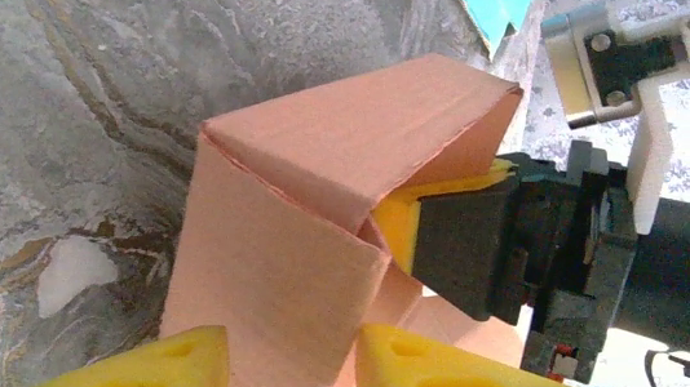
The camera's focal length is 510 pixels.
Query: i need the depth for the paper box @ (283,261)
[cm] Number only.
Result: 9.4
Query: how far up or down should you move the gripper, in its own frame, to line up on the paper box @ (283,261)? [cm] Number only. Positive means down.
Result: -1.5
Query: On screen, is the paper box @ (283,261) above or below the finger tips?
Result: above
